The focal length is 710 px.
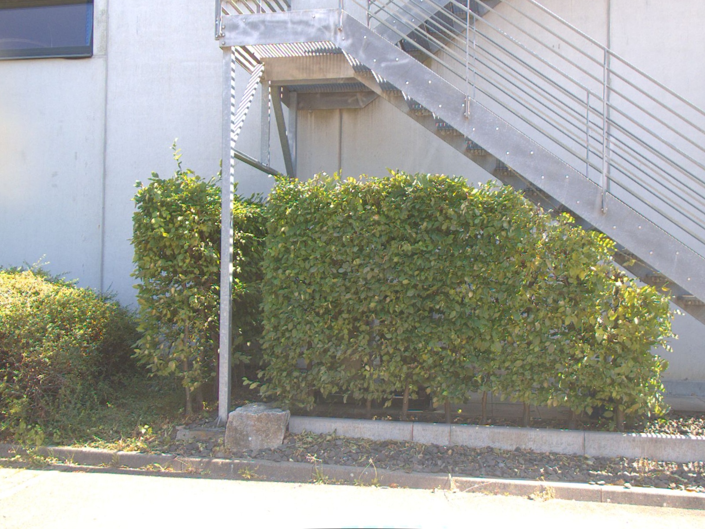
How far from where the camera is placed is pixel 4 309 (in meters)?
5.98

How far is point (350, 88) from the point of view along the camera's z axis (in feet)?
26.0

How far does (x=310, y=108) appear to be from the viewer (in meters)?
8.08

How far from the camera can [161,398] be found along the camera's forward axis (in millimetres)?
6583

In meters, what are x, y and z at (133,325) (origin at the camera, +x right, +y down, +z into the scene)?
(-2.31, 0.62, 7.54)

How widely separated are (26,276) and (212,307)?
6.98 feet

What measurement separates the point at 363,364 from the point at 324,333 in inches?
32.6

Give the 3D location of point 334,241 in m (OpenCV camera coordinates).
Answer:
(-0.14, -0.17, 5.61)

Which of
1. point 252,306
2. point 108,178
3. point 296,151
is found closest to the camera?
point 252,306

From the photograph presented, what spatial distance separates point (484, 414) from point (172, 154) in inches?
184

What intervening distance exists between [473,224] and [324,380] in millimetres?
1650

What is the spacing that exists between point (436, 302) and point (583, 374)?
121cm

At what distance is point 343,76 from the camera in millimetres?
6886

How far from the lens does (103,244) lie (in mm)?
8540

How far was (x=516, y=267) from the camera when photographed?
528cm

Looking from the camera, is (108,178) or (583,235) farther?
(108,178)

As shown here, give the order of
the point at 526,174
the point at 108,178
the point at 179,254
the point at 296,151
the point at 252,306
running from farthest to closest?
the point at 108,178, the point at 296,151, the point at 252,306, the point at 179,254, the point at 526,174

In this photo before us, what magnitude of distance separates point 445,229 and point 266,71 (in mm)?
2566

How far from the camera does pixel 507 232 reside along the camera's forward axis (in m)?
5.33

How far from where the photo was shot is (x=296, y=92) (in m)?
7.92

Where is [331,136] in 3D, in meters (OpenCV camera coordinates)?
(-0.24, -1.37, 7.98)

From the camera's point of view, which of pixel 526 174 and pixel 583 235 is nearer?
pixel 583 235
